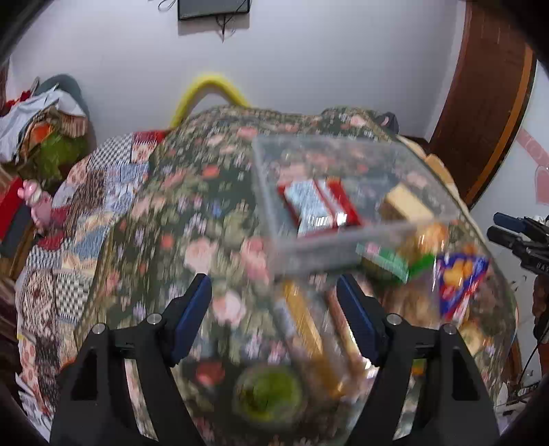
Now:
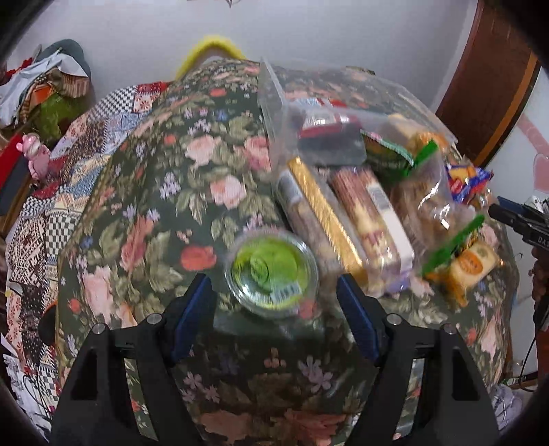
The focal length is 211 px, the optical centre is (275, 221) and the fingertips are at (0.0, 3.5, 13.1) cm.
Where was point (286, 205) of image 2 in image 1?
[282, 330]
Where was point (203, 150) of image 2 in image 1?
[201, 259]
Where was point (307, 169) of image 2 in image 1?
[302, 297]
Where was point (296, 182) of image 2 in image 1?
[291, 314]
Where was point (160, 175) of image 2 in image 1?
[164, 287]
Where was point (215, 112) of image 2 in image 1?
[210, 204]
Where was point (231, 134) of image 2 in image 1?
[227, 236]
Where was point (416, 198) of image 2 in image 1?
[405, 312]
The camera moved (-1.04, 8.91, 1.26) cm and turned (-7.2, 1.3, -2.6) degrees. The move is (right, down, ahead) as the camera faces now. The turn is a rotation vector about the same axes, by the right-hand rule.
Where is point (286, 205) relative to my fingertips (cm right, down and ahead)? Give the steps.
Match in image 1: (282, 330)
Lens distortion: too large to triangulate
Depth by eye ≈ 17.0 cm
Right of the camera = (x - centre x) · depth / focal length = (286 - 275) · 17.0 / 211 = 0.9 cm
Down from the camera = (y - centre y) · depth / focal length = (205 - 221) · 17.0 / 211 = -1.3 cm
Offset = (right, down, depth) - fingertips = (0.9, -1.3, 17.0) - (0.0, 3.5, 13.1) = (0.9, -4.8, 3.9) cm
If I closed now, would that point be between the fingertips? no
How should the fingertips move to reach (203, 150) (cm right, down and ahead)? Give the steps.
Match in image 1: (201, 259)
Lens distortion: too large to triangulate
Depth by eye ≈ 21.6 cm
Right of the camera ≈ -8.0 cm
Down from the camera ≈ -7.9 cm
Offset = (right, down, depth) - fingertips = (-8.0, -7.9, 21.6) - (0.0, 3.5, 13.1) = (-8.0, -11.4, 8.5) cm
If I closed now, would that point be between the fingertips? no
